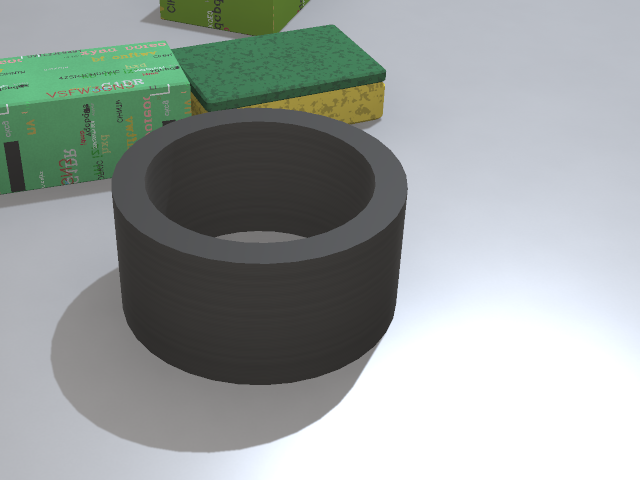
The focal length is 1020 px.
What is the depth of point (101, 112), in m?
0.405
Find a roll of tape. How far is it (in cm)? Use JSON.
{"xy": [259, 286], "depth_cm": 30.3}
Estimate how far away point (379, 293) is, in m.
0.331
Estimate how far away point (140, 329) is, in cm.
33.7
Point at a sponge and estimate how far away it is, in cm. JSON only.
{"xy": [286, 74], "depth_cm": 45.2}
